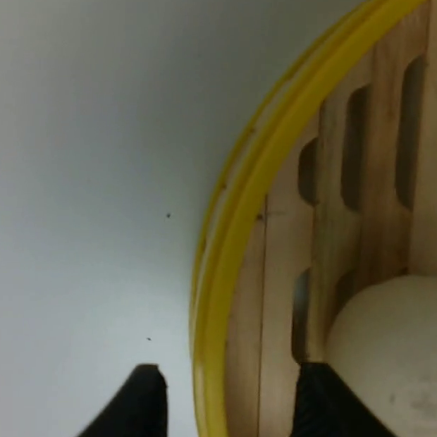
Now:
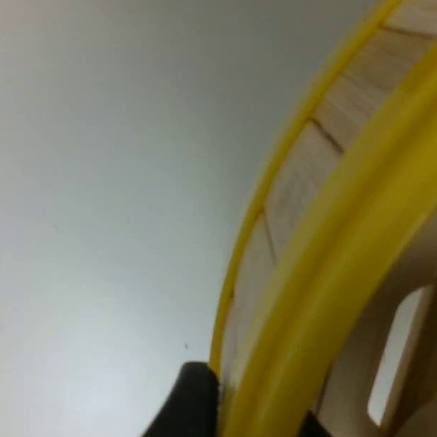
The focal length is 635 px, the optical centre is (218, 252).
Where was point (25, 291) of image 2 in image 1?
out of view
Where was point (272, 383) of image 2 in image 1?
on the gripper
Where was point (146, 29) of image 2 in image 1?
out of view
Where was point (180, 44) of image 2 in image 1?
out of view
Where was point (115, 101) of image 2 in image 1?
out of view
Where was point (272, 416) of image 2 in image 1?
on the gripper
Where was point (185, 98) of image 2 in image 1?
out of view
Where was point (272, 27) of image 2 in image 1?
out of view
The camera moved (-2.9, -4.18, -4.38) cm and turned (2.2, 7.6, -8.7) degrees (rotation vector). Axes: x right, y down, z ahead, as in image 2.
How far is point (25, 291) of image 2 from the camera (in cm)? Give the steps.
Same point in image 1: out of view, so can't triangulate
Estimated depth ≈ 22.2 cm
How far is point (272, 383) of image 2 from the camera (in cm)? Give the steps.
Same point in image 1: it moves with the camera, so can't triangulate
Estimated depth ≈ 7.3 cm
